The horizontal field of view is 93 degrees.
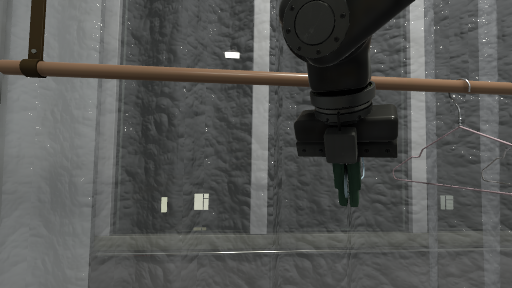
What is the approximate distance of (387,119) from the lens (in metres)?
0.25

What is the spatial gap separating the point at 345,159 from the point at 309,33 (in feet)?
0.47

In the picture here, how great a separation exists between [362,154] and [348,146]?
0.03 meters

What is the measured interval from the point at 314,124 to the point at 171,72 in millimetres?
296

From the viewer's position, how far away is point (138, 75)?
446 millimetres

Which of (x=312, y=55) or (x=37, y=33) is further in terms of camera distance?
(x=37, y=33)

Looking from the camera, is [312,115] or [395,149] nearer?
[395,149]

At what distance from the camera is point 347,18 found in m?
0.16

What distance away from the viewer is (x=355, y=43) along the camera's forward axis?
170mm

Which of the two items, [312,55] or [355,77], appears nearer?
[312,55]

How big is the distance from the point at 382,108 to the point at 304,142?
94mm

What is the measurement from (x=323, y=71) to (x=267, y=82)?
22.8 centimetres

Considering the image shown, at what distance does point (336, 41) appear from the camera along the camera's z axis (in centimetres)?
16.9

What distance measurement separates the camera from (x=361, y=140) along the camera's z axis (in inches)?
10.70

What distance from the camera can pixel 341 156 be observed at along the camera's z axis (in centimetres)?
26.6

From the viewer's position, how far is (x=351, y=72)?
0.24 m

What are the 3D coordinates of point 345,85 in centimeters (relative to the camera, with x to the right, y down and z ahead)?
(8.9, -5.8, 24.5)

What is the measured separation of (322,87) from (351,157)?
0.264ft

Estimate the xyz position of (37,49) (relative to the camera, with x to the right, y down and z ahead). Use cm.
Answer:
(-39.2, -16.9, 44.0)

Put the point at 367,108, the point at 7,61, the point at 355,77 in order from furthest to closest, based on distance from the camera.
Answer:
the point at 7,61
the point at 367,108
the point at 355,77

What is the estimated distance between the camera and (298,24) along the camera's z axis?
0.17 metres

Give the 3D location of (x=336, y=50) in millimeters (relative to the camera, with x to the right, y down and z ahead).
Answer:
(57, -66, 174)

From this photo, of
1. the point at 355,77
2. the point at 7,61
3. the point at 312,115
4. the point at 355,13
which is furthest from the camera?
the point at 7,61
